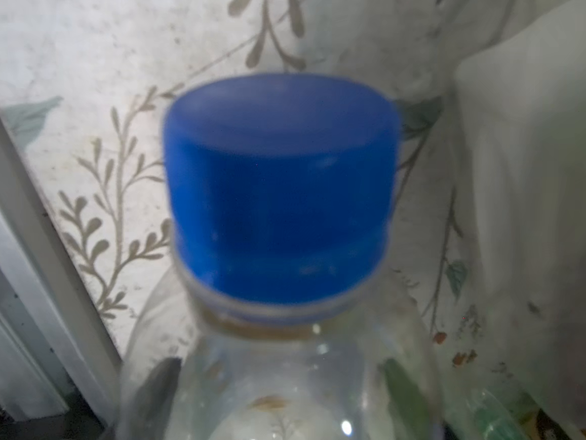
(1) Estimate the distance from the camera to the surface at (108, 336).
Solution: ~13cm
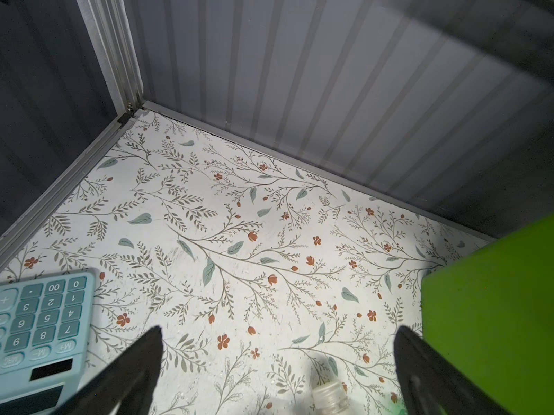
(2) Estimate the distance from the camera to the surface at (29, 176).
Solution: ~36cm
